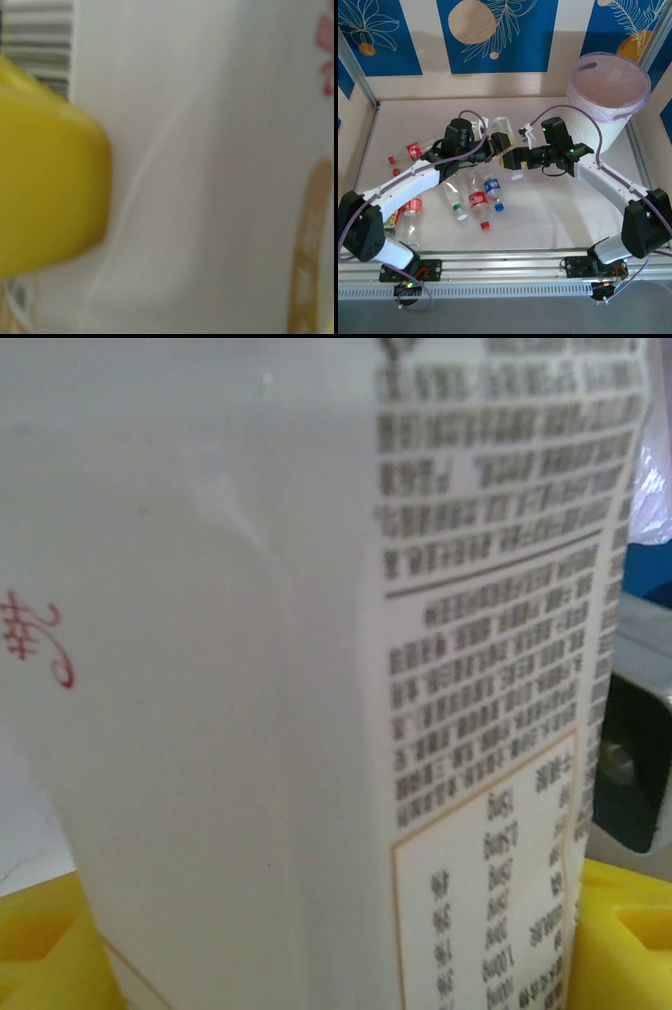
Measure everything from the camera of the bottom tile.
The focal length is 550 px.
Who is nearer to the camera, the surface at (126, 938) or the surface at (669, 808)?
surface at (126, 938)
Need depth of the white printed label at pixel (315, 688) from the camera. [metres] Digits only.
0.043
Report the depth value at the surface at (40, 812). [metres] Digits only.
0.279
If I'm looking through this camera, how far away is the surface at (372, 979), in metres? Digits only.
0.049
